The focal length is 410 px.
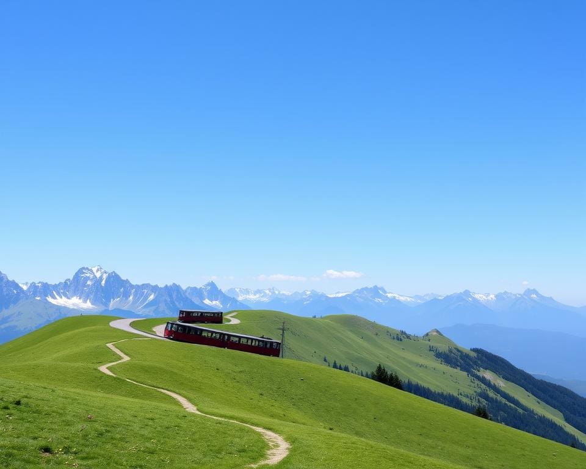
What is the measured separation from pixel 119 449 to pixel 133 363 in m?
35.6

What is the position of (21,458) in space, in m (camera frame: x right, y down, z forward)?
(-13.94, 11.53, 21.28)

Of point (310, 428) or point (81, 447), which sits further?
point (310, 428)

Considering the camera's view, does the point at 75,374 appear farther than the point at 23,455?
Yes

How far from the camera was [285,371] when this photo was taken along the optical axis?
78.8 m

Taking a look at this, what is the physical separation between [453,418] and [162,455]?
220 ft

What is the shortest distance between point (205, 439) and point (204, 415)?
354 inches

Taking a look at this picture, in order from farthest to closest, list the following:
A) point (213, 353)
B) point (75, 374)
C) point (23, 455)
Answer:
point (213, 353) → point (75, 374) → point (23, 455)

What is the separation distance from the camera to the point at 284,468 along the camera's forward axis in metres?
27.6

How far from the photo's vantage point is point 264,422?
42562mm

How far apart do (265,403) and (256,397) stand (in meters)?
2.78

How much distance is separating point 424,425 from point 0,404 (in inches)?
2492

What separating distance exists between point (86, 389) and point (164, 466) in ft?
84.0

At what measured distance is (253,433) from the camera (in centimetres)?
3578

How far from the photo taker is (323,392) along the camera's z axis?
73312mm

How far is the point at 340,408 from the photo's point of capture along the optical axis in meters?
68.7

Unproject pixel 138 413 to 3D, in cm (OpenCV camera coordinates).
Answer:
(-1277, 1479, 3431)

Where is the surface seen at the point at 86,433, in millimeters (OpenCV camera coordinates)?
(-13191, 12722, 26516)

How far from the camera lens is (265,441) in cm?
3450

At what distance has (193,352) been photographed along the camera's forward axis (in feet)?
249

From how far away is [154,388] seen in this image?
50.7m

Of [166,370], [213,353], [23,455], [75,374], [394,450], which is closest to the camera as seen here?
[23,455]
